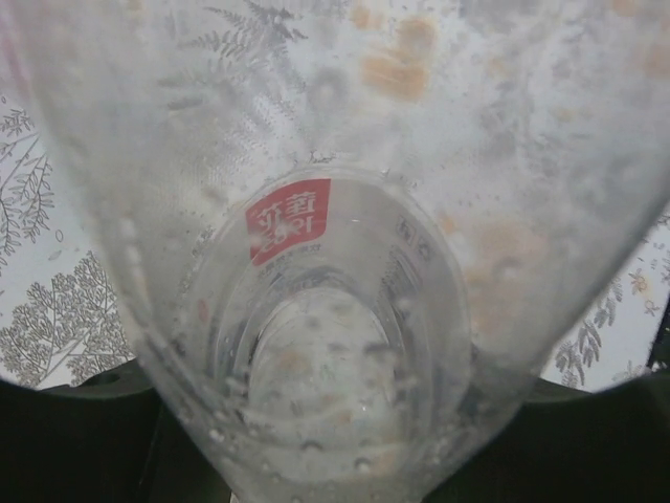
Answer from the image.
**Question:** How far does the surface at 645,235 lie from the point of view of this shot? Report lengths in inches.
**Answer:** 11.1 inches

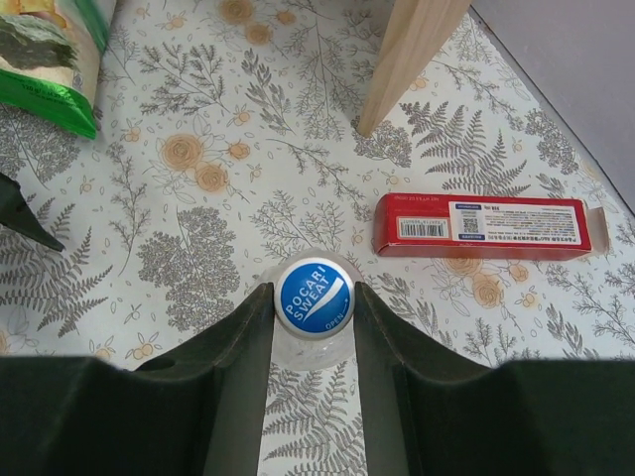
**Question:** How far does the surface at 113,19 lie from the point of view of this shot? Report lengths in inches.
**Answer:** 16.4 inches

